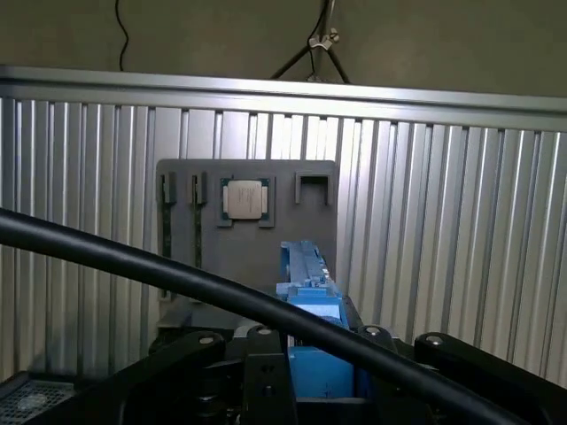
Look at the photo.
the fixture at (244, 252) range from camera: 0.401 metres
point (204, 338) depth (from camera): 0.105 metres
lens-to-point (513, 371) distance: 0.087 metres
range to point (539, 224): 0.396 metres
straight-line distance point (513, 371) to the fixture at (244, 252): 0.330 metres
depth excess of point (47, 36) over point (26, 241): 1.191 metres
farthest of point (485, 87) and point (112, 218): point (485, 87)
